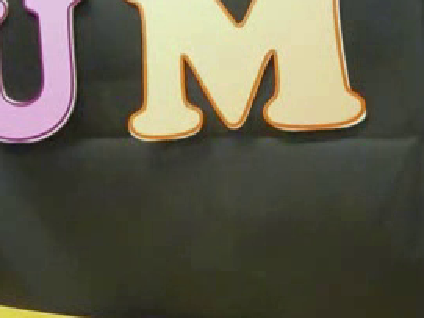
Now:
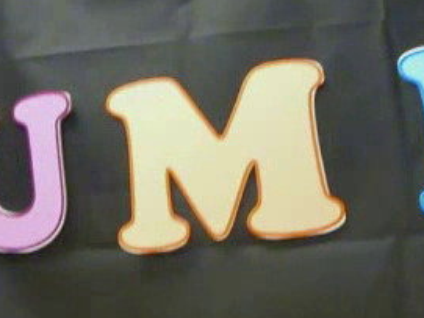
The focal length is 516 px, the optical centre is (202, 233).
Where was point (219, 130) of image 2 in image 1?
[238, 18]
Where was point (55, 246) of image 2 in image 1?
[62, 136]
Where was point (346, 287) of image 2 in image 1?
[362, 188]
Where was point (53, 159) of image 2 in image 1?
[64, 45]
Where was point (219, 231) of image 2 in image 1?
[234, 120]
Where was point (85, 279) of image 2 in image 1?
[92, 170]
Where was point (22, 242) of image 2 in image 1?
[29, 131]
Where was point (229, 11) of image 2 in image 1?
out of view
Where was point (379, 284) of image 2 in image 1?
[397, 187]
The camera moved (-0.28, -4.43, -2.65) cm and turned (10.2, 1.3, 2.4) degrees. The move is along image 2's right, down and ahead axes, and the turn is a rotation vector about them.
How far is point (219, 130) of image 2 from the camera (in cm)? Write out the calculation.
In image 1: (238, 18)
Lens distortion: too large to triangulate
Depth by eye: about 77.3 cm
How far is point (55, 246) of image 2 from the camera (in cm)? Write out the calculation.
In image 1: (62, 136)
Lens distortion: too large to triangulate
Depth by eye: about 83.4 cm
